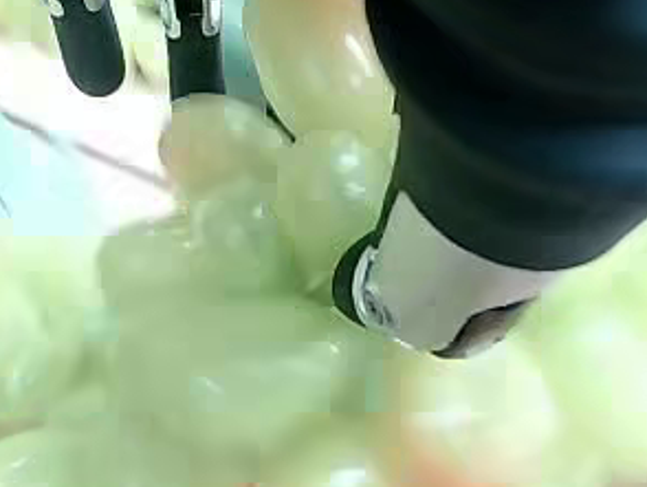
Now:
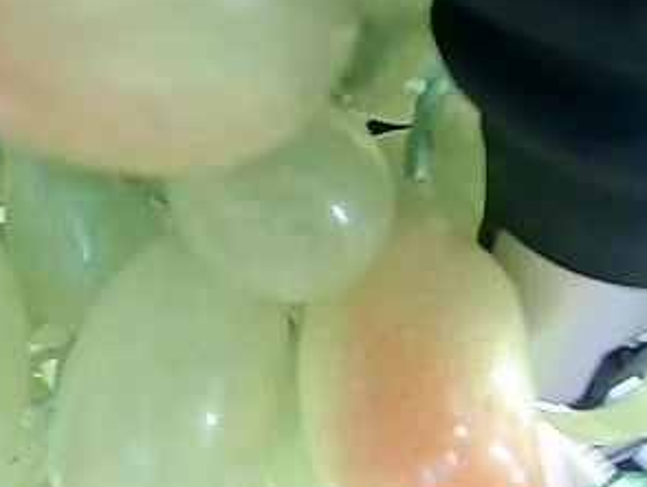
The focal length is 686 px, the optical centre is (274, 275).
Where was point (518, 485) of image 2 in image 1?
moved
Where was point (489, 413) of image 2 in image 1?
moved
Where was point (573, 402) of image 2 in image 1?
on the gripper
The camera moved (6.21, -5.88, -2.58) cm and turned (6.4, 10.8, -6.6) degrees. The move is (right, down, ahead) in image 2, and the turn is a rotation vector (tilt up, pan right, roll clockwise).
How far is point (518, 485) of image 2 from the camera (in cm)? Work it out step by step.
Same point in image 1: it moved, so can't triangulate
Depth by eye ≈ 7.5 cm
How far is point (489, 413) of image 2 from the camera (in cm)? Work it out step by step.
Same point in image 1: it moved, so can't triangulate
Depth by eye ≈ 7.4 cm
